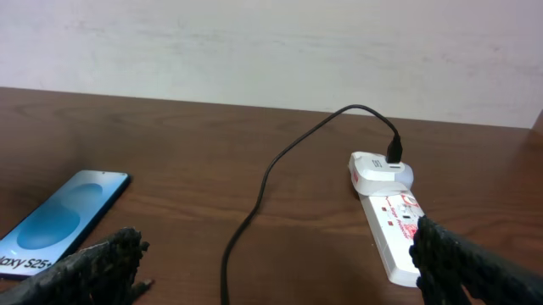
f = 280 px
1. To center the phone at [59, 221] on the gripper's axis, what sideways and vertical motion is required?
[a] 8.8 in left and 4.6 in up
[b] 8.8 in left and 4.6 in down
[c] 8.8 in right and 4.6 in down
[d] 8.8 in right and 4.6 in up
b
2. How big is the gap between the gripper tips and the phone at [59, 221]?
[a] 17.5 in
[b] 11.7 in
b
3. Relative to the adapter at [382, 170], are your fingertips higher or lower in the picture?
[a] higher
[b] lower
b
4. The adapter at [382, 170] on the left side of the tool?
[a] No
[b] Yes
a
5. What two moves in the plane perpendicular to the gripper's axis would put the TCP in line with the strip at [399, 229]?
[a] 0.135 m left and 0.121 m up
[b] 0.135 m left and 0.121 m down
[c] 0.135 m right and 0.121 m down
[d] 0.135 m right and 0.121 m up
c
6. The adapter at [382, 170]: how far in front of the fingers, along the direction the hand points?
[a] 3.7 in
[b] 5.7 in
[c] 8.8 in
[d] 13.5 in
c
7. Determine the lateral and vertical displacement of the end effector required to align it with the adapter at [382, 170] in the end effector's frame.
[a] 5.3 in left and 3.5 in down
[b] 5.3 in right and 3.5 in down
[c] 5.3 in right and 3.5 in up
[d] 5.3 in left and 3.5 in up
b
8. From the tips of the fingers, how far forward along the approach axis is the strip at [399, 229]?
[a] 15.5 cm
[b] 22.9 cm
a
